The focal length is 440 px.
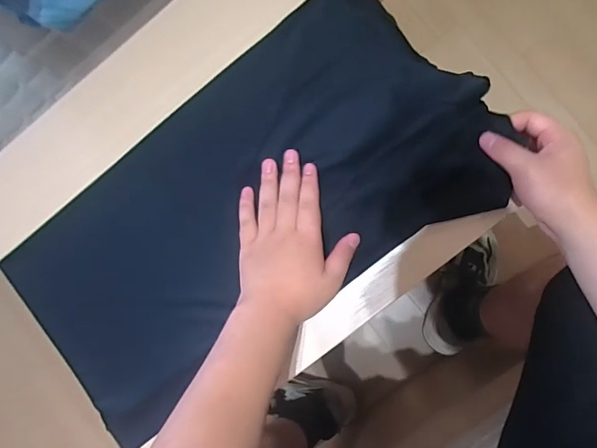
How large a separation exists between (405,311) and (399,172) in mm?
547

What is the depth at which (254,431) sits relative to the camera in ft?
1.10

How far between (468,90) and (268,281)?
267 millimetres

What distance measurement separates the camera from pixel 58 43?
636 mm

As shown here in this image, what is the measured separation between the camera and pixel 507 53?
898 mm

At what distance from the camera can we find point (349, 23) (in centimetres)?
45.1

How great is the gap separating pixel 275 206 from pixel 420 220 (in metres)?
0.15

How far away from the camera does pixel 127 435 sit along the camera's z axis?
1.591ft

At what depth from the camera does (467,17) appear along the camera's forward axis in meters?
0.91

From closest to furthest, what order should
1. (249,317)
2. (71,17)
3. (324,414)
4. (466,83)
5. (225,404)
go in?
(225,404) → (249,317) → (466,83) → (71,17) → (324,414)

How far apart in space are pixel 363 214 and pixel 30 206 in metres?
0.42

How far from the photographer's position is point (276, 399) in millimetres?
870

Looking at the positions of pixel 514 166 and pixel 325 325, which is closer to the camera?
pixel 514 166

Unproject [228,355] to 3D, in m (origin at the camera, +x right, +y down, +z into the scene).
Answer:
(-0.055, 0.107, 0.355)

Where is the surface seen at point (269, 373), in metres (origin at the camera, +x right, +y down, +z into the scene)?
(-0.022, 0.125, 0.364)

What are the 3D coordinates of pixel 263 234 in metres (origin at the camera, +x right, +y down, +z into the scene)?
(-0.032, 0.011, 0.439)

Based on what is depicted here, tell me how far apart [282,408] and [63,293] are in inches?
19.73

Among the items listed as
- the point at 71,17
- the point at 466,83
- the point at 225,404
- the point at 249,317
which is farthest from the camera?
the point at 71,17

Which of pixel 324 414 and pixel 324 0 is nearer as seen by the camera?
pixel 324 0

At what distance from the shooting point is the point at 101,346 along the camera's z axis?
51.6cm

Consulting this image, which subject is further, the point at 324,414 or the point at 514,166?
the point at 324,414

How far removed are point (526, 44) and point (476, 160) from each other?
0.64 metres

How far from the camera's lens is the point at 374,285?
442mm
